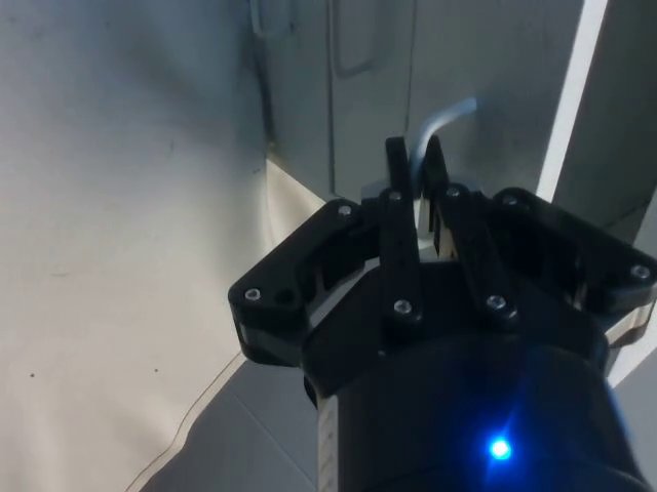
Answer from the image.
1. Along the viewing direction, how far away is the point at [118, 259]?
20.7 in
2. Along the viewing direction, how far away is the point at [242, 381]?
57.3 in
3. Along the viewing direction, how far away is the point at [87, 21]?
16.1 in
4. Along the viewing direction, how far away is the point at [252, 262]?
24.8 in
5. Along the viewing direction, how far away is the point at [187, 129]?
19.6 in
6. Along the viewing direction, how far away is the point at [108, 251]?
20.3 in
